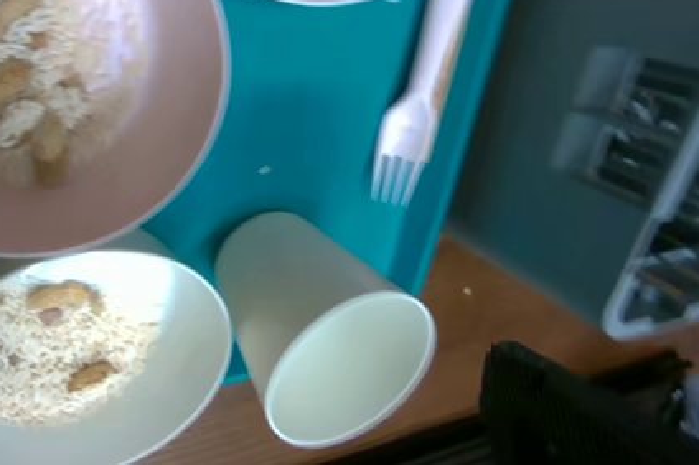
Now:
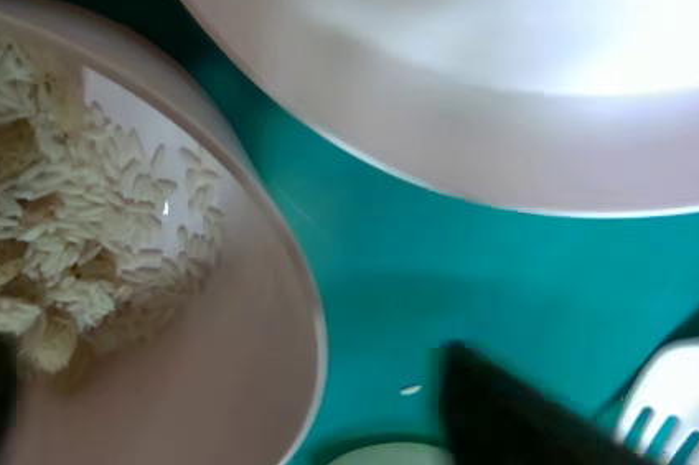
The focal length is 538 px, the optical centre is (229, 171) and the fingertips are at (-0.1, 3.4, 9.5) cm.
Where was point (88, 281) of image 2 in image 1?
[71, 87]
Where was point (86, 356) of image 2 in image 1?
[68, 156]
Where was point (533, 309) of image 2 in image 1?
[318, 99]
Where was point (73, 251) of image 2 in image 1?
[59, 71]
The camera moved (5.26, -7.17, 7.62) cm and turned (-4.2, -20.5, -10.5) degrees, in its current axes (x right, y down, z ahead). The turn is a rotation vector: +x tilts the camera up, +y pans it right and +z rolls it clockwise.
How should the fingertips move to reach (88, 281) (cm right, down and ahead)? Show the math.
Same point in image 1: (71, 87)
Lens distortion: small
Without the rotation = (71, 87) rotated by (4.2, 20.5, 10.5) degrees = (287, 40)
Disparity in y = 40 - 281 = -241 px
Pixels from centre = 40 - 171 = -131 px
Depth = (focal length · move down - pixels from centre · move ahead) / disparity = (538 · (-7.17) - (-131) · 7.62) / (-241) = (-3857.46 - (-998.22)) / (-241) = -2859.24 / (-241) = 11.9 cm
Right of the camera = (x - centre x) · depth / focal length = (88 - 229) · 11.9 / 538 = -3.1 cm
Down from the camera = (y - centre y) · depth / focal length = (281 - 171) · 11.9 / 538 = 2.4 cm
From the fingertips = (right, down, depth) - fingertips = (-3.1, 2.4, 11.9) - (-0.1, 3.4, 9.5) = (-3.0, -1.0, 2.4) cm
If I closed now, would that point be between the fingertips? no
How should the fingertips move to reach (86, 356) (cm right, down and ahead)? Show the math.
Same point in image 1: (68, 156)
Lens distortion: small
Without the rotation = (68, 156) rotated by (4.2, 20.5, 10.5) degrees = (273, 107)
Disparity in y = 107 - 356 = -249 px
Pixels from centre = 107 - 171 = -64 px
Depth = (focal length · move down - pixels from centre · move ahead) / disparity = (538 · (-7.17) - (-64) · 7.62) / (-249) = (-3857.46 - (-487.68)) / (-249) = -3369.78 / (-249) = 13.5 cm
Right of the camera = (x - centre x) · depth / focal length = (86 - 229) · 13.5 / 538 = -3.6 cm
Down from the camera = (y - centre y) · depth / focal length = (356 - 171) · 13.5 / 538 = 4.6 cm
From the fingertips = (right, down, depth) - fingertips = (-3.6, 4.6, 13.5) - (-0.1, 3.4, 9.5) = (-3.5, 1.2, 4.0) cm
If I closed now, would that point be between the fingertips? no
